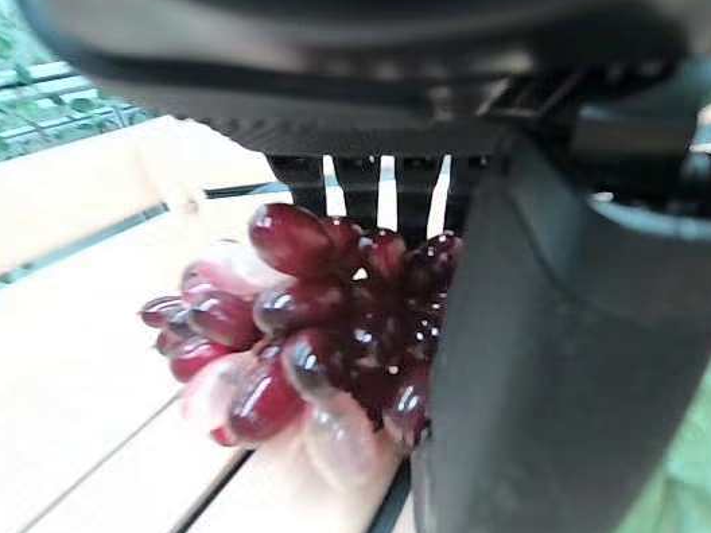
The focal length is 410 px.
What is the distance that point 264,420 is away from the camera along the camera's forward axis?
0.399 ft

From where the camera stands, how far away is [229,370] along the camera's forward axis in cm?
13.2

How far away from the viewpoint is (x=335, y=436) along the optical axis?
0.388 feet

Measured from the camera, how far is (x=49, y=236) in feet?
0.932

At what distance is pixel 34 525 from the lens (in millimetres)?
132

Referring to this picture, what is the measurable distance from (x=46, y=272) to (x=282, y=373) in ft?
0.778

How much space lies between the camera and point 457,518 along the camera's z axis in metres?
0.072

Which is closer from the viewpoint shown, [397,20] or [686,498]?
[397,20]

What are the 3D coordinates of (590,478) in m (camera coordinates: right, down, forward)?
(0.037, 0.033, 0.061)

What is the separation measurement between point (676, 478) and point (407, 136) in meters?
0.100

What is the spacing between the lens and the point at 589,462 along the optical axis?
0.060 meters

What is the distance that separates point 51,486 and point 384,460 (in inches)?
4.54

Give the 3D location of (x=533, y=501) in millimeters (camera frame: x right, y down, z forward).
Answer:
(29, 39, 65)

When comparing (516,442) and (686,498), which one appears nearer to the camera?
(516,442)

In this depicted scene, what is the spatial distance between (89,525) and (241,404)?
60 millimetres

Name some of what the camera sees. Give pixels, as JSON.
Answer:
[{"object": "grapes", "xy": [321, 335]}]

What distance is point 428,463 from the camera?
8.0 cm

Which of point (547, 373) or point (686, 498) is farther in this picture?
point (686, 498)
